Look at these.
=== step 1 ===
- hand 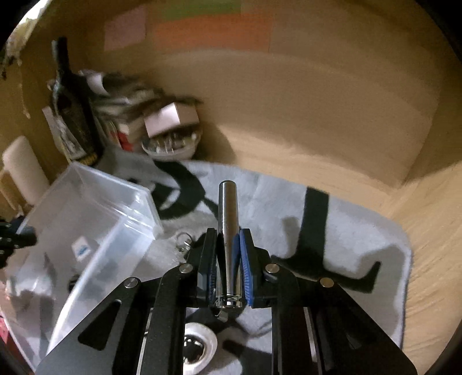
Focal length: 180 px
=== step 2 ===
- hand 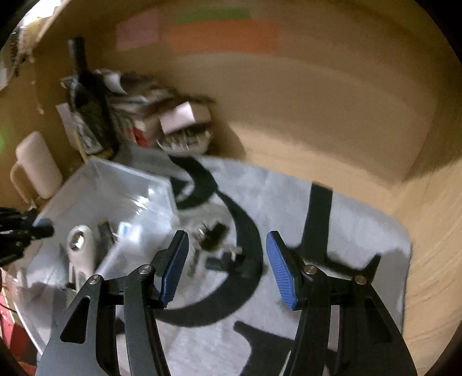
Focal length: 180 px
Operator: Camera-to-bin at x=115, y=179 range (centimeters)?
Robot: 22.7 centimetres.
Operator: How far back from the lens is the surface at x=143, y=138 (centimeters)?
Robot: 29.9 centimetres.
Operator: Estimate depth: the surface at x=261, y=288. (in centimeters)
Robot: 17.8 centimetres.
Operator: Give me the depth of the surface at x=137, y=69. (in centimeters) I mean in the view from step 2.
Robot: 30.7 centimetres.
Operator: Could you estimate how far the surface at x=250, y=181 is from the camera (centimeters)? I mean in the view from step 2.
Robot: 29.2 centimetres.
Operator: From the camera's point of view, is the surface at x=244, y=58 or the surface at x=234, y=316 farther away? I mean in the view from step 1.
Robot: The surface at x=244, y=58.
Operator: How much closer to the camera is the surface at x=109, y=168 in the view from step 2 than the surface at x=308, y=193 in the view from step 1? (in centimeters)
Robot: 5.3 centimetres.
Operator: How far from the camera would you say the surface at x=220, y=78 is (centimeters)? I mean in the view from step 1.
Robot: 25.4 centimetres.
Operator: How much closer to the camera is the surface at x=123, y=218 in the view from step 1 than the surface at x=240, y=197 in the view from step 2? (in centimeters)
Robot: 5.2 centimetres.
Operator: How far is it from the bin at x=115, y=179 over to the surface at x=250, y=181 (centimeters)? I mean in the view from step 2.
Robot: 21.5 centimetres.
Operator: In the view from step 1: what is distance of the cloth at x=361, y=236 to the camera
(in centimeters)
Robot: 20.5 centimetres.
